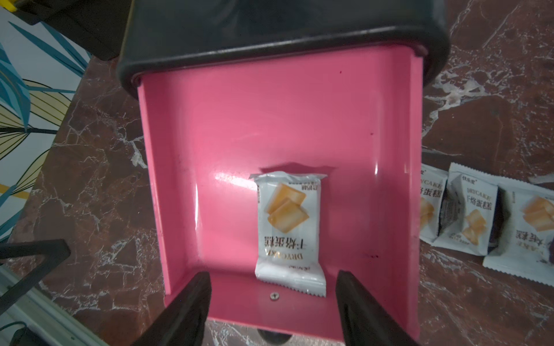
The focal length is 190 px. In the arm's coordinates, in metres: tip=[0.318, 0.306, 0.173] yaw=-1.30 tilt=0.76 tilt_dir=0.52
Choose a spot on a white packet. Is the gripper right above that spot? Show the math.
White packet: pixel (289, 231)
Going straight down, the gripper lands at: (287, 264)
Error right in the picture ≈ 0.002 m
Error up in the picture ≈ 0.021 m
Picture right, in the arm's axes = (cos(yaw), sin(yaw)) = (cos(-1.30), sin(-1.30)) = (0.267, -0.964)
Picture up, in the arm's axes = (-sin(yaw), cos(yaw)) = (0.964, 0.267)
Move = error right * picture right + error up * picture up = 0.002 * (0.267, -0.964) + 0.021 * (0.964, 0.267) = (0.021, 0.004) m
New position = tip + move = (0.318, 0.306) + (0.021, 0.004) = (0.339, 0.310) m
Distance to move = sqrt(0.021^2 + 0.004^2) = 0.021 m
Lined up (within 0.02 m)? 0.021 >= 0.02, so no
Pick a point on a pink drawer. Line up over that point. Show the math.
Pink drawer: pixel (240, 120)
Going straight down, the gripper lands at: (287, 264)
Error right in the picture ≈ -0.034 m
Error up in the picture ≈ 0.099 m
Picture right, in the arm's axes = (cos(yaw), sin(yaw)) = (cos(-1.30), sin(-1.30)) = (0.267, -0.964)
Picture up, in the arm's axes = (-sin(yaw), cos(yaw)) = (0.964, 0.267)
Move = error right * picture right + error up * picture up = -0.034 * (0.267, -0.964) + 0.099 * (0.964, 0.267) = (0.086, 0.059) m
New position = tip + move = (0.318, 0.306) + (0.086, 0.059) = (0.404, 0.365) m
Distance to move = sqrt(0.086^2 + 0.059^2) = 0.104 m
Lined up before the move (within 0.02 m)? 0.104 >= 0.02, so no
